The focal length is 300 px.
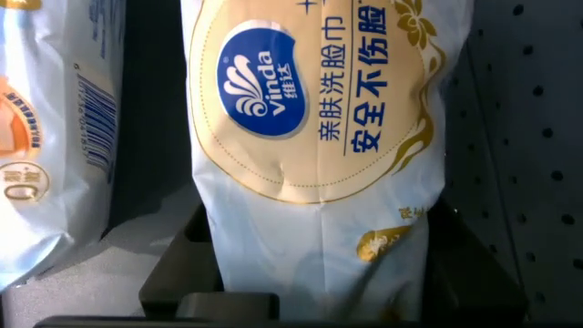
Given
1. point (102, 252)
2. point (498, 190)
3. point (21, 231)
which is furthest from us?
point (498, 190)

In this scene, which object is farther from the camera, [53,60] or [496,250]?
[496,250]

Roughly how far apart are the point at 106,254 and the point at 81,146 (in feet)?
0.354

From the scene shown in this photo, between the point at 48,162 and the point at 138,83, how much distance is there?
0.111 meters

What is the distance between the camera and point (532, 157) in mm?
191

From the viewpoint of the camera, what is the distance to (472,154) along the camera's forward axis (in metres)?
0.223

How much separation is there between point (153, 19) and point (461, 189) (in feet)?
0.809

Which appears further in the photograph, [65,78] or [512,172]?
[512,172]

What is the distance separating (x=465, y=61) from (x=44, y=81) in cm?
24.7

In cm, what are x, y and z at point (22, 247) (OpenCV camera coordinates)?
(-6.5, 2.0, 7.2)

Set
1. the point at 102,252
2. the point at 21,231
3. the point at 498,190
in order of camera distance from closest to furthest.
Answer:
the point at 21,231
the point at 102,252
the point at 498,190

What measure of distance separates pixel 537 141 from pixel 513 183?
0.032 m

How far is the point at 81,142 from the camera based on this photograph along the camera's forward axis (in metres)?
0.086

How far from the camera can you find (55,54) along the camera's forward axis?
0.268 feet

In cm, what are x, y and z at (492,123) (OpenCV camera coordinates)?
(14.2, -2.9, 20.9)

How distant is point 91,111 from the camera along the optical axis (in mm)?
94

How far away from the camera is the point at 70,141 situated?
0.268 ft

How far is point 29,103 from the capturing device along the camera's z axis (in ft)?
0.248

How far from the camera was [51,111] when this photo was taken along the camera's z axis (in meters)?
0.078

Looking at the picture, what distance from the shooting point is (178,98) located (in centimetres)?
17.9

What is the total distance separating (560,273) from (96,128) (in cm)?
25.8

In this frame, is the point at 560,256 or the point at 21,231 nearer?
the point at 21,231

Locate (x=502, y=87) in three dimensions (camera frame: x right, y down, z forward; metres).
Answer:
(0.143, -0.052, 0.201)
